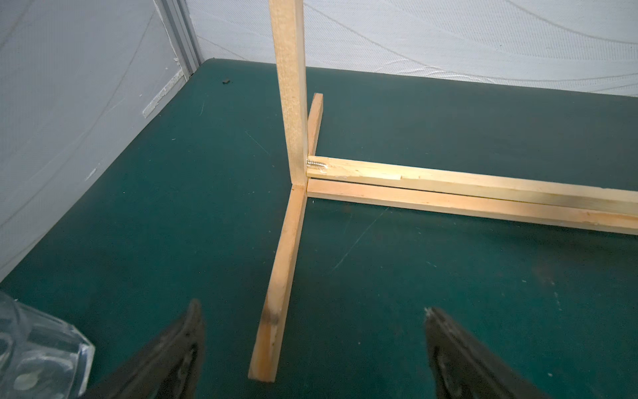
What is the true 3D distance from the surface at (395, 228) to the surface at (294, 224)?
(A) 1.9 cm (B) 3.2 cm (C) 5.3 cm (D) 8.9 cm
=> (D) 8.9 cm
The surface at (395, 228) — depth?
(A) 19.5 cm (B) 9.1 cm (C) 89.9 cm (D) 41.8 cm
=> (A) 19.5 cm
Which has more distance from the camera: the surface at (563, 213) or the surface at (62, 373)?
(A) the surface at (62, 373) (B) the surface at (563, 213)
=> (B) the surface at (563, 213)
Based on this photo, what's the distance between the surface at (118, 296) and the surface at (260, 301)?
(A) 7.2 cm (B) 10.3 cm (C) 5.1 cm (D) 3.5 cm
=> (B) 10.3 cm
